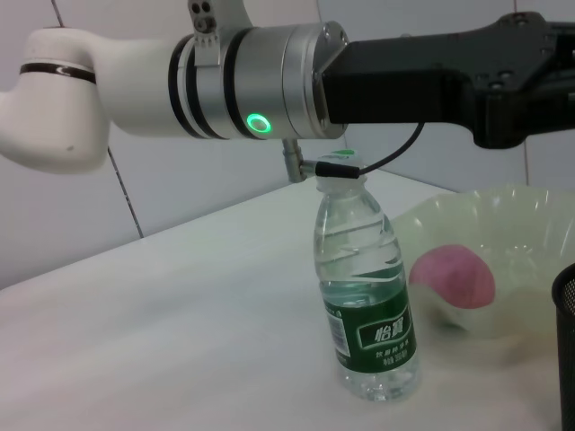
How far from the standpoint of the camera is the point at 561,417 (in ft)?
1.04

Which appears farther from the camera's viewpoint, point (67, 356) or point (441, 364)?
point (67, 356)

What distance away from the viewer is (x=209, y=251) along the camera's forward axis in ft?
2.35

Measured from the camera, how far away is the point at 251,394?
16.78 inches

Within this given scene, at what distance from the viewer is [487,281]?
43.0 cm

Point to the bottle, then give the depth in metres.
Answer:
(364,306), 0.355 metres

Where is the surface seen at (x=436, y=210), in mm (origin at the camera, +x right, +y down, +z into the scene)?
(142, -6, 544)

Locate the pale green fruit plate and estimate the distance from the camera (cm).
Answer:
(485, 202), 54.2 cm

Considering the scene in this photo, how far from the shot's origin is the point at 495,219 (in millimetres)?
535

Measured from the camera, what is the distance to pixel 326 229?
356 millimetres

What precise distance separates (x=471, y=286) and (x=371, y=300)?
11.1cm

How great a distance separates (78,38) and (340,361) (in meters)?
0.28

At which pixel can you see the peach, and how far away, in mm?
(451,277), 423 mm

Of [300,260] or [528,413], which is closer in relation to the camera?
[528,413]

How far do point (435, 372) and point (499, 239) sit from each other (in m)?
0.18

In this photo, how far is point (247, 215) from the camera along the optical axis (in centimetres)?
81.2

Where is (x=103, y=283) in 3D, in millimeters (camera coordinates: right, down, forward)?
(-242, 85, 697)

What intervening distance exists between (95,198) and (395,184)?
43.6 centimetres

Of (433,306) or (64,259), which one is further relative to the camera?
(64,259)

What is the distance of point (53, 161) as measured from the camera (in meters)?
0.36
